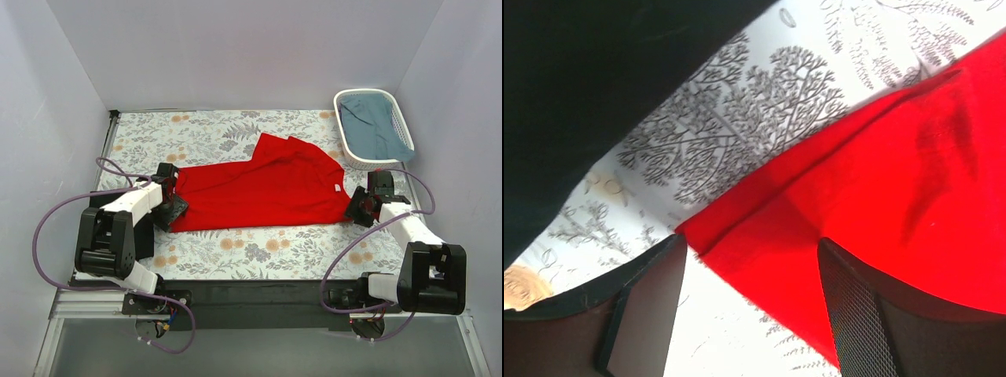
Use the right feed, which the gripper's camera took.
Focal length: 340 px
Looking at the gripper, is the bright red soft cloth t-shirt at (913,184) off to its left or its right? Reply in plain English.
Compared with the jaws, the bright red soft cloth t-shirt at (913,184) is off to the right.
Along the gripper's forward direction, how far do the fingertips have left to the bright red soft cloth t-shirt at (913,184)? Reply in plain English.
Projected onto the approach axis, the distance from the fingertips to the bright red soft cloth t-shirt at (913,184) comes to 0.012 metres.
